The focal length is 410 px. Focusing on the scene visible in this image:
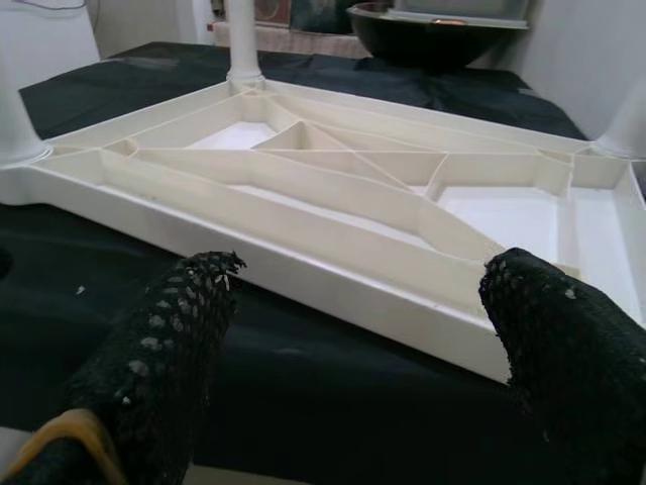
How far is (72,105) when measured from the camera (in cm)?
53.1

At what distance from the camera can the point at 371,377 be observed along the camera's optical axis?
0.196 m

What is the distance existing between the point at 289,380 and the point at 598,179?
32.6 cm

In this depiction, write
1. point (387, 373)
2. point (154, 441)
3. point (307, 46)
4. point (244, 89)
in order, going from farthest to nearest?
point (307, 46) > point (244, 89) > point (387, 373) > point (154, 441)

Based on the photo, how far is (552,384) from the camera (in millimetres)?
73

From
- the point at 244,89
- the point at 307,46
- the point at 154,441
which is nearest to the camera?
the point at 154,441

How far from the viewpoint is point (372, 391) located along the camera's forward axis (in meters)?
0.193

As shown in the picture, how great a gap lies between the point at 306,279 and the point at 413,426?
0.290ft

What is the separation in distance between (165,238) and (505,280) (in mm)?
218

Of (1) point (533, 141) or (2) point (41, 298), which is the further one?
(1) point (533, 141)

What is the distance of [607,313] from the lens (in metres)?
0.067

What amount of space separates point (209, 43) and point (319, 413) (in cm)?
118.5

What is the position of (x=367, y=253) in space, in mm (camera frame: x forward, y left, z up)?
(214, -21, -8)

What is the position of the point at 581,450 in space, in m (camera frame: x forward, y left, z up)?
(0.065, -0.040, -0.034)

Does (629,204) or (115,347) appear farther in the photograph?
(629,204)

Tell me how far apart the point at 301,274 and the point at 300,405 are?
6.5 centimetres

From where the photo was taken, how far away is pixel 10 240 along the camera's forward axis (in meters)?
0.273

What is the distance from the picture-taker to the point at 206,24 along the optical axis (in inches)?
44.92

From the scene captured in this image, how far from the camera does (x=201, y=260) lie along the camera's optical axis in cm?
8.9

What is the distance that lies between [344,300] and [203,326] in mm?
139

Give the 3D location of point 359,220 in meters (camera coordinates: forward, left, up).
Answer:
(0.294, -0.023, 0.013)

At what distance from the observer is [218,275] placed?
89mm
